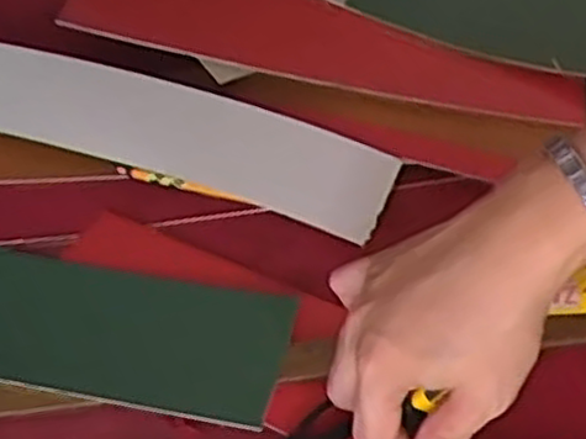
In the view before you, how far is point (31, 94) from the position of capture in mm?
636

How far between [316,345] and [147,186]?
0.582ft

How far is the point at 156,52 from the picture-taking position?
647mm

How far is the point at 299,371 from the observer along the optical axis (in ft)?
1.580

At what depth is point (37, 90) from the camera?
2.102 ft

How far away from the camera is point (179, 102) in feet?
2.024

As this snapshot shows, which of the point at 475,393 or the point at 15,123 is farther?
the point at 15,123

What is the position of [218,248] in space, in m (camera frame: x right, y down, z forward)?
(-0.045, 0.018, 0.559)

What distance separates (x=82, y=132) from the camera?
1.985 feet

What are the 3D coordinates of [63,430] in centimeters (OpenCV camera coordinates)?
(-11.6, 10.7, 45.9)

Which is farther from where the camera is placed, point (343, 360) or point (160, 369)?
point (160, 369)

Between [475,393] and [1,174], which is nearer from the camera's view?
[475,393]

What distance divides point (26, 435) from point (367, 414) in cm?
17.3

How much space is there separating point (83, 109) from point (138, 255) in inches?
5.06

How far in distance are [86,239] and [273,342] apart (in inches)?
5.20

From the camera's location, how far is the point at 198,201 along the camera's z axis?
0.581 meters

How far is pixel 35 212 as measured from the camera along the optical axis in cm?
57.7

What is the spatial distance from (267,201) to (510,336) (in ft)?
0.765

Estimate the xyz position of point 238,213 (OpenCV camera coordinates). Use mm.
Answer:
(-34, -4, 579)

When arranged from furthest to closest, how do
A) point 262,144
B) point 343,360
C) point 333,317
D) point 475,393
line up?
point 262,144, point 333,317, point 343,360, point 475,393

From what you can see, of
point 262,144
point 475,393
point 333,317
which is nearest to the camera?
point 475,393

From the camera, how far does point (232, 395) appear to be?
572 millimetres

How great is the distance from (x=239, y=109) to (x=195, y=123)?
1.33 inches
